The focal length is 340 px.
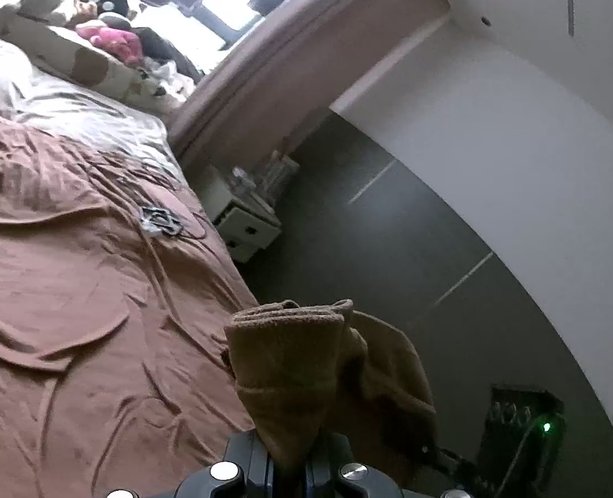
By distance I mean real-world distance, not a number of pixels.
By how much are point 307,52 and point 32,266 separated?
5.141ft

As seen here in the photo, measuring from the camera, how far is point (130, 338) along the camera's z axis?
485 mm

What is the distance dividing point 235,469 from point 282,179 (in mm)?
1855

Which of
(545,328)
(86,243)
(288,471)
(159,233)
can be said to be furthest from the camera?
(545,328)

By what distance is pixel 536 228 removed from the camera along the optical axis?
1279mm

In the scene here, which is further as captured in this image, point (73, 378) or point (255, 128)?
point (255, 128)

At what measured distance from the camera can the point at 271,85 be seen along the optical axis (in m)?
1.572

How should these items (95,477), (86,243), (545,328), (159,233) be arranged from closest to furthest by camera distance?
(95,477)
(86,243)
(159,233)
(545,328)

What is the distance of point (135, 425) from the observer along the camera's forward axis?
358 millimetres

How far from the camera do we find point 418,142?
1.656 m

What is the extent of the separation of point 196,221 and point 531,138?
1.581 meters

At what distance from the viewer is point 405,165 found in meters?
1.660

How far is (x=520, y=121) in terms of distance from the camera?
1.412 m

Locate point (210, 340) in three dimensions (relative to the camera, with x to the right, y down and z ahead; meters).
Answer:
(-0.193, 0.181, 0.643)

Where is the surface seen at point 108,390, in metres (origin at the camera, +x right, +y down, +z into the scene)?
(-0.268, 0.180, 0.371)

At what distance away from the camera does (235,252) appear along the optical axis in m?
1.827

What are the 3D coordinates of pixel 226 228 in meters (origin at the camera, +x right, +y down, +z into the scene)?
(-0.393, -0.110, 1.656)

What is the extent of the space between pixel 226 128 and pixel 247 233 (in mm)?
561

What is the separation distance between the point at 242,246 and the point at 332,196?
0.554 metres

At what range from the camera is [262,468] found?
7.5 centimetres

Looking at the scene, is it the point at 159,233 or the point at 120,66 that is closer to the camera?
the point at 159,233

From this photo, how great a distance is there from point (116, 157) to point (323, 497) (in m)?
1.068

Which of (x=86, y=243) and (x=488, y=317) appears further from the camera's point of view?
(x=488, y=317)
